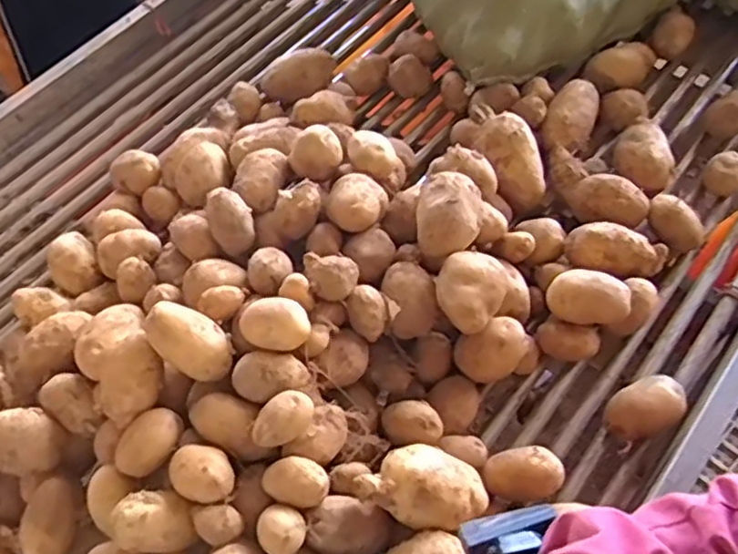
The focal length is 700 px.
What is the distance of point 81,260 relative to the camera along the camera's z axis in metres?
0.846

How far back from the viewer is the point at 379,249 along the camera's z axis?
784 mm

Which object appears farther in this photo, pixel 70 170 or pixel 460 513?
pixel 70 170

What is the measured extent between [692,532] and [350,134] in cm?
62.9

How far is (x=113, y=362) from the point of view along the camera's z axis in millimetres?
659

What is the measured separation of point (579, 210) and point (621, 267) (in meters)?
0.098

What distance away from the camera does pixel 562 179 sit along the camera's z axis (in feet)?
2.889

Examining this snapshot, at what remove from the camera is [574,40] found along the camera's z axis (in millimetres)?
990

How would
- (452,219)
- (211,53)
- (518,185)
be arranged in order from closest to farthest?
(452,219) < (518,185) < (211,53)

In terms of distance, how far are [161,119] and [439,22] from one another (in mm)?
490

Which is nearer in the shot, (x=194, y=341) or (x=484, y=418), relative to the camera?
(x=194, y=341)

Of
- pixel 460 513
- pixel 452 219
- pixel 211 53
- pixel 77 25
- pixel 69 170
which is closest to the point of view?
pixel 460 513

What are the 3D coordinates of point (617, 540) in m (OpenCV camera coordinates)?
(0.156, 0.166, 0.440)

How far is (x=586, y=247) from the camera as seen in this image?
78.9 cm

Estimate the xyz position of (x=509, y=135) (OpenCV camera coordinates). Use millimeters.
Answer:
(177, -178, 878)

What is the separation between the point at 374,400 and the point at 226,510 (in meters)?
0.192

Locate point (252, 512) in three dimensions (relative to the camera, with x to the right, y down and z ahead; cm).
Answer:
(-10.4, 21.1, 62.7)

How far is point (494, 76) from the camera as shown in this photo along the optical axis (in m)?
0.972

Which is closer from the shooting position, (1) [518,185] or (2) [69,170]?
(1) [518,185]

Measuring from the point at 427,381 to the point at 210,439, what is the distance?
0.813 ft

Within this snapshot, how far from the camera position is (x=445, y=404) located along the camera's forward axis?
729 mm

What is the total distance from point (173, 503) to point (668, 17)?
3.127ft

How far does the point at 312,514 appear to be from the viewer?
24.52 inches
